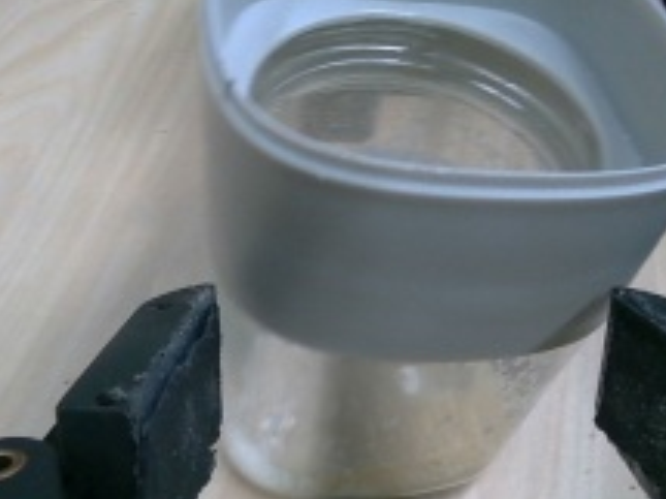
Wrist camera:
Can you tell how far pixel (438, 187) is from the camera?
Roughly 79 mm.
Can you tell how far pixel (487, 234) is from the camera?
Roughly 84 mm.
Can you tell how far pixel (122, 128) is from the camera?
Roughly 234 mm.
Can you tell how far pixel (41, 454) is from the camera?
Roughly 66 mm.
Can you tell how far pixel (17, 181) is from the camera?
Roughly 212 mm.
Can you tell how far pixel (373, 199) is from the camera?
Roughly 80 mm.
